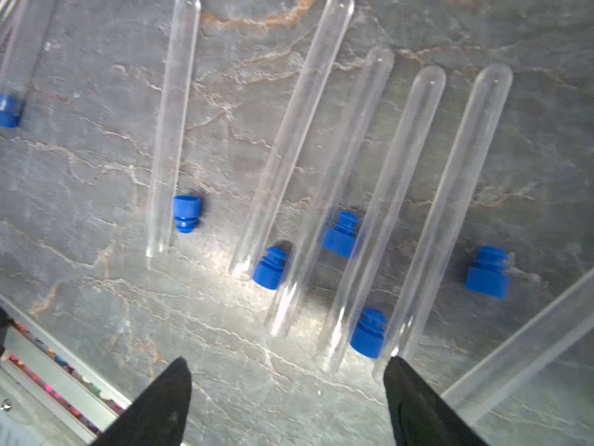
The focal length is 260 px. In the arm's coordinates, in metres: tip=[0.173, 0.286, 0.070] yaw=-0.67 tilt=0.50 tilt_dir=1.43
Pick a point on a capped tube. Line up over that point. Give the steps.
Capped tube: at (16, 56)
Going straight down, the gripper lands at: (314, 315)
Gap right in the image ≈ -0.233 m
Gap up in the image ≈ 0.169 m
Image right, in the arm's axes = (cos(yaw), sin(yaw)) = (cos(-0.67), sin(-0.67)) = (0.784, -0.621)
Image up, in the arm's axes = (-sin(yaw), cos(yaw)) = (0.621, 0.784)
Move = gap right * image right + gap up * image up = -0.233 * (0.784, -0.621) + 0.169 * (0.621, 0.784) = (-0.078, 0.277) m
New position = tip + move = (0.173, 0.286) + (-0.078, 0.277) = (0.095, 0.563) m
Length of the move = sqrt((-0.078)^2 + 0.277^2) = 0.288 m
Lined up already (within 0.02 m)? 0.288 >= 0.02, so no
